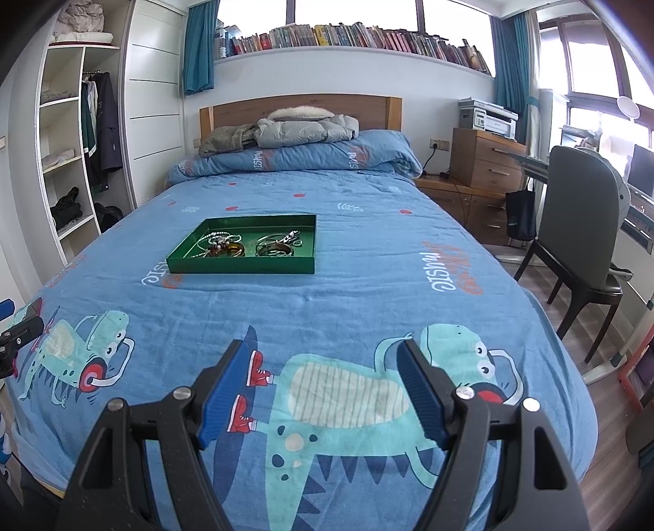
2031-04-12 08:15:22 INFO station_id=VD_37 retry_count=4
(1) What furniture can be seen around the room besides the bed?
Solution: Chair, wardrobe, drawers, desk
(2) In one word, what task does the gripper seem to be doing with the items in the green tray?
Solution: Sorting
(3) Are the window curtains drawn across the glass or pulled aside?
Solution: Pulled aside
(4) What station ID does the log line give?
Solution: The station ID is VD_37.
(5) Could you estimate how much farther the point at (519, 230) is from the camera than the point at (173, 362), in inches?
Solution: 38.8
